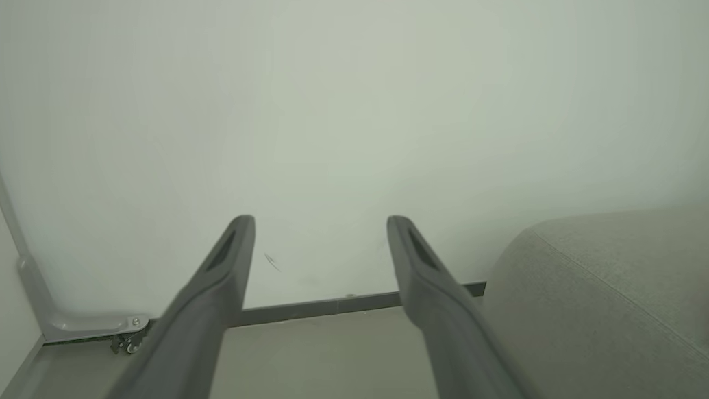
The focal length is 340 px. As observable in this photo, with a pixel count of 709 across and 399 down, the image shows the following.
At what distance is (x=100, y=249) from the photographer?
658mm

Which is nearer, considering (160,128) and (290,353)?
(160,128)

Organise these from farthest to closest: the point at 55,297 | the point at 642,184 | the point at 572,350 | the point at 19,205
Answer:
the point at 642,184
the point at 55,297
the point at 19,205
the point at 572,350

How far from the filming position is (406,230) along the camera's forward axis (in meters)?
0.09

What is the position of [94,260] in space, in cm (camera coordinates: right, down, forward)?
(-55.7, 13.2, 66.3)

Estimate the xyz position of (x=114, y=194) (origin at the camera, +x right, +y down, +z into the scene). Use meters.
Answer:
(-0.483, -0.010, 0.629)

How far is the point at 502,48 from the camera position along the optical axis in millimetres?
707

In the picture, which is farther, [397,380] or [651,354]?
[397,380]

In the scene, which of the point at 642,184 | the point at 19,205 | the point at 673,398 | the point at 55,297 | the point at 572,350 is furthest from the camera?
the point at 642,184

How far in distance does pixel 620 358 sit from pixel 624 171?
2.207 feet

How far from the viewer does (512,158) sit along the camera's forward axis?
0.83 m

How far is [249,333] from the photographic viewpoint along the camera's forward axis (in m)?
0.79

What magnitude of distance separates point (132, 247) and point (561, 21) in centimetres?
102.0

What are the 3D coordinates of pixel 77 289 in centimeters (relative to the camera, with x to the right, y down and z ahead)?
(-61.1, 19.9, 67.2)

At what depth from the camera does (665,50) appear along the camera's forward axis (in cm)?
79.0

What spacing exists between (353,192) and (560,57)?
53.4cm

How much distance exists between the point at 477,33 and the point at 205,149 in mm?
592

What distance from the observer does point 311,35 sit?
61.7 cm

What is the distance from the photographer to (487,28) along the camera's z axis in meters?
0.68

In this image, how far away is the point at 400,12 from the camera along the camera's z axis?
2.085ft

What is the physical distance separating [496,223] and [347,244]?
0.40 metres

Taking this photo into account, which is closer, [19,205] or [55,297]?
[19,205]

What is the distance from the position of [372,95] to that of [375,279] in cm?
45.7
